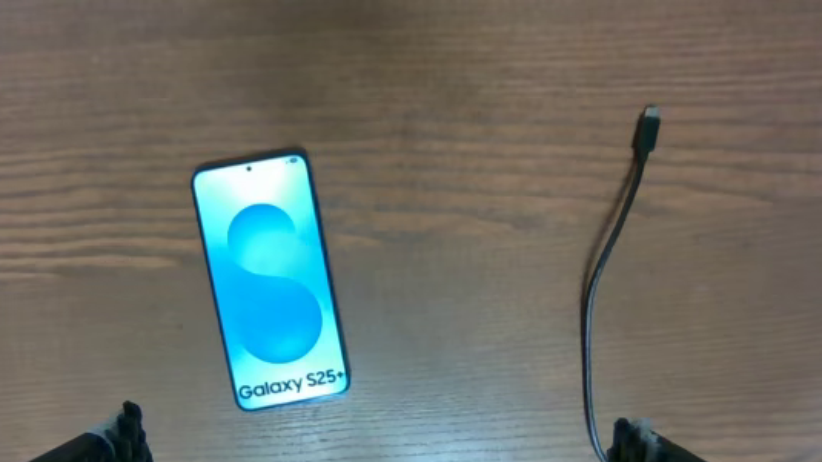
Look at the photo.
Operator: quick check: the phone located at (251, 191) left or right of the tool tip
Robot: left
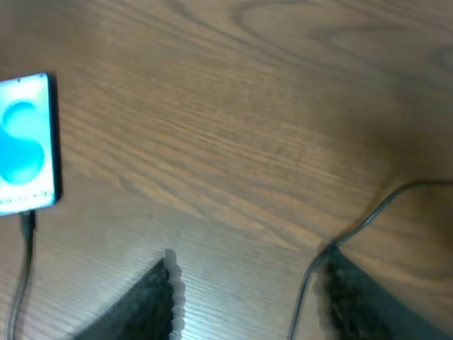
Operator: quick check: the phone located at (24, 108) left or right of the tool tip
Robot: left
